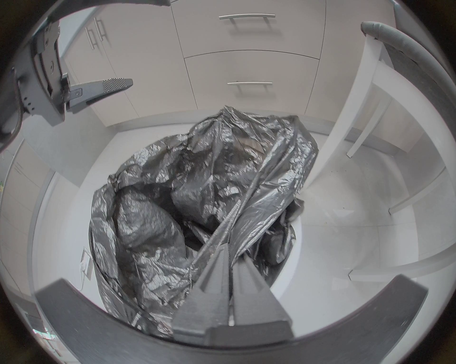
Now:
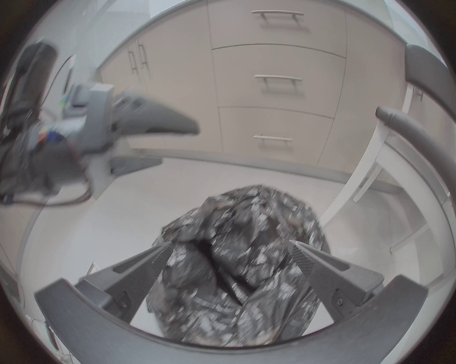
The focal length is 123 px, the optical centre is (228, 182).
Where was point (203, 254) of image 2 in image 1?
[159, 204]
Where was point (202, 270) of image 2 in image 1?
[160, 224]
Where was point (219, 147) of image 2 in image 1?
[193, 102]
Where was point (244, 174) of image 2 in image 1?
hidden
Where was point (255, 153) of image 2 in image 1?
[233, 104]
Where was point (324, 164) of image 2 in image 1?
[312, 112]
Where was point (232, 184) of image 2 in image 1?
hidden
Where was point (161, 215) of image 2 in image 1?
hidden
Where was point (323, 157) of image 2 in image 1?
[310, 103]
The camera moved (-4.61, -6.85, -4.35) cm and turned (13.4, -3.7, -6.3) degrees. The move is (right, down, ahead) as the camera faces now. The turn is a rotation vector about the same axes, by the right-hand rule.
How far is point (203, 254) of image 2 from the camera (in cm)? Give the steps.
Match in image 1: (159, 204)
Lens distortion: too large to triangulate
Estimated depth ≈ 19.2 cm
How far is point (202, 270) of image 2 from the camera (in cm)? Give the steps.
Match in image 1: (160, 224)
Lens distortion: too large to triangulate
Estimated depth ≈ 17.9 cm
